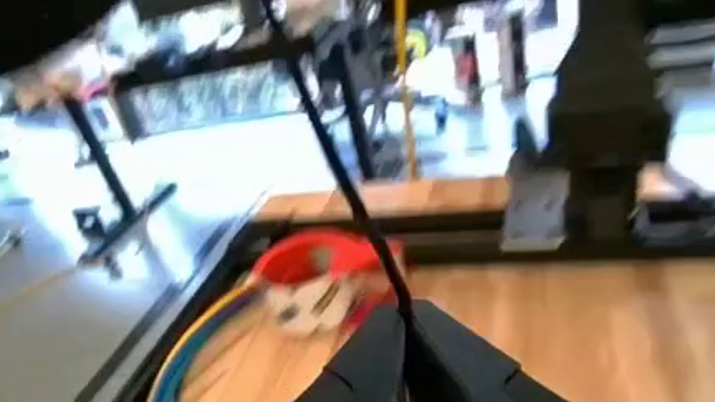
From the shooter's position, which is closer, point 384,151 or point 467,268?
point 467,268

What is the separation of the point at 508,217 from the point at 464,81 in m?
2.846

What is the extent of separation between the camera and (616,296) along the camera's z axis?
1.373 ft

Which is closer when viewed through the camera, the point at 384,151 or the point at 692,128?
the point at 692,128

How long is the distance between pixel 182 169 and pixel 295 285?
3.159 meters

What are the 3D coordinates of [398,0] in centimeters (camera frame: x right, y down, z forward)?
(5.8, -28.8, 80.0)

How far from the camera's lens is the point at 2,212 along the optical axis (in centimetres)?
352.9

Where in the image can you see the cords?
(194, 346)

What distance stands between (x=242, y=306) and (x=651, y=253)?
37.0cm

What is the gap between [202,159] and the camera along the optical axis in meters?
3.513

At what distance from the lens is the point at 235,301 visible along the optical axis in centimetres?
51.5

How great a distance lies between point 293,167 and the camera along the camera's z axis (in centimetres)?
310.4

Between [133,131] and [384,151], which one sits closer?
[384,151]

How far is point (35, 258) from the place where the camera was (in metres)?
2.816

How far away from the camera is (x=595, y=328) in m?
0.395

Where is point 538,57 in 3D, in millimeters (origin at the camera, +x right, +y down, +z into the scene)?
(1032, -815, 3141)

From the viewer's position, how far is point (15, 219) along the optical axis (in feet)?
11.033

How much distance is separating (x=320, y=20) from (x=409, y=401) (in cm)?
187.8
